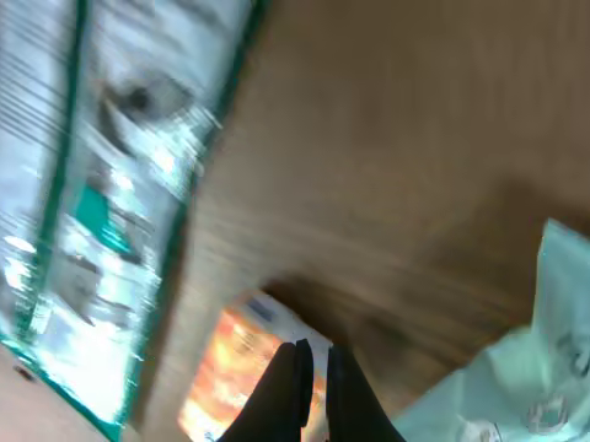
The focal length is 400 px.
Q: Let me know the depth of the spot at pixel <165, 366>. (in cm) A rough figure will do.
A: 21cm
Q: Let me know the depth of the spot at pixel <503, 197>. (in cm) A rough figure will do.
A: 12cm
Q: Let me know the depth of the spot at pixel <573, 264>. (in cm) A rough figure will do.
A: 11cm
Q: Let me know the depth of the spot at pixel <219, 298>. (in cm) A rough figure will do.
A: 18cm
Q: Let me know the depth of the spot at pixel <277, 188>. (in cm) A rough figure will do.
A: 16cm
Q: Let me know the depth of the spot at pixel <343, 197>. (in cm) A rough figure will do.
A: 15cm
